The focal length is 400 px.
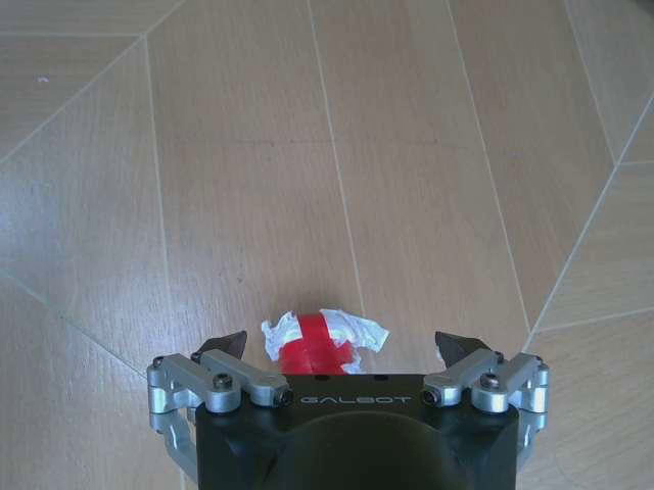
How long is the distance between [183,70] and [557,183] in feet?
1.141

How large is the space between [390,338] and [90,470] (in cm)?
22.5

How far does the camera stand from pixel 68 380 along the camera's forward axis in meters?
0.266

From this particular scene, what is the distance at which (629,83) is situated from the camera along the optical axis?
413 mm

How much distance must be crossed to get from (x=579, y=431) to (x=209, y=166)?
370 mm

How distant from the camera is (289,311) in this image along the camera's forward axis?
0.992 ft

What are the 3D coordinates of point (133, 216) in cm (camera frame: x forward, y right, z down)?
(29.5, -13.9, -2.3)

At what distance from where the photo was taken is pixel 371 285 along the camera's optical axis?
0.318 meters

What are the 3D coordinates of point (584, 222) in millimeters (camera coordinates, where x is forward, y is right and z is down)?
(368, 244, -24)

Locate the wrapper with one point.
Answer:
[323,342]

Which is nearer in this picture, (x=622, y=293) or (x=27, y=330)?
(x=27, y=330)

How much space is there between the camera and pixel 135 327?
0.280 m

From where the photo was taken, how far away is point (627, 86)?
16.23 inches

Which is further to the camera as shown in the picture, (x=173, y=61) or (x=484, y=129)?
(x=484, y=129)

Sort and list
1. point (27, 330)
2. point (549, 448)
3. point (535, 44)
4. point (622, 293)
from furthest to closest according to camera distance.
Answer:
point (535, 44), point (622, 293), point (549, 448), point (27, 330)

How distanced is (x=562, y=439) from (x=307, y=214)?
277mm

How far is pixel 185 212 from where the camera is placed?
302 millimetres

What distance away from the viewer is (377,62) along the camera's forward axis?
0.361m
